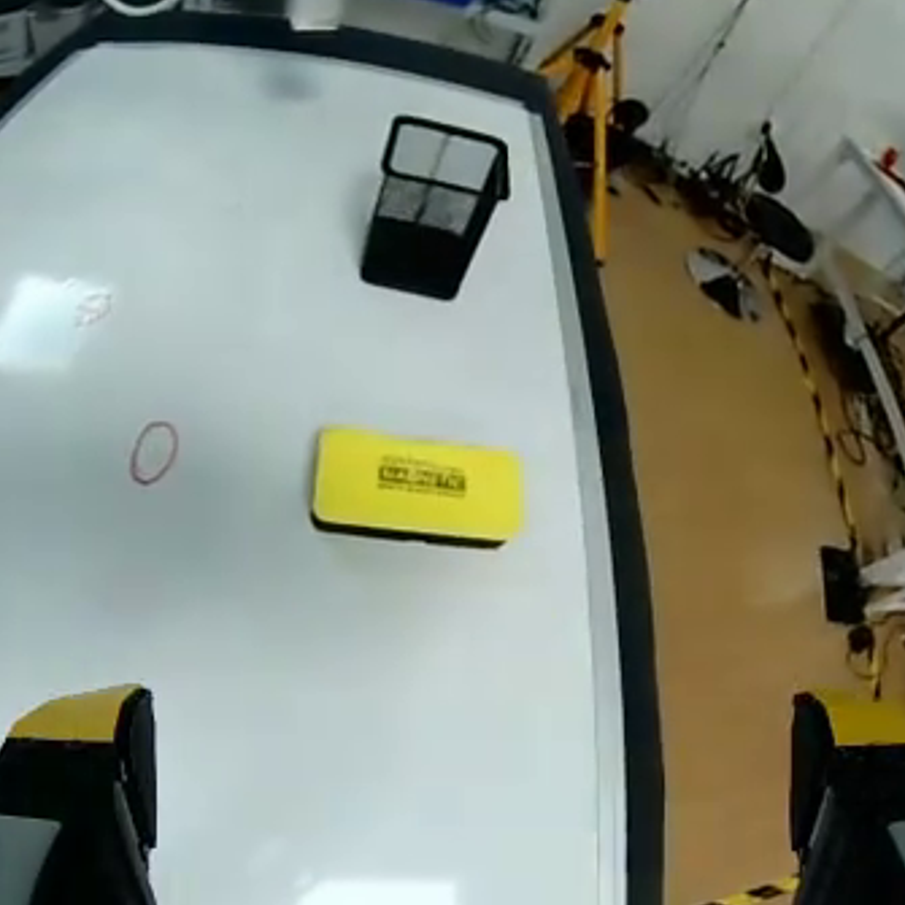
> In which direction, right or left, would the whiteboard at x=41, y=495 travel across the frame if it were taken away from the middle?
left
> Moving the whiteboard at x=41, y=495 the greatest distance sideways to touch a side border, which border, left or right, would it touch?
right
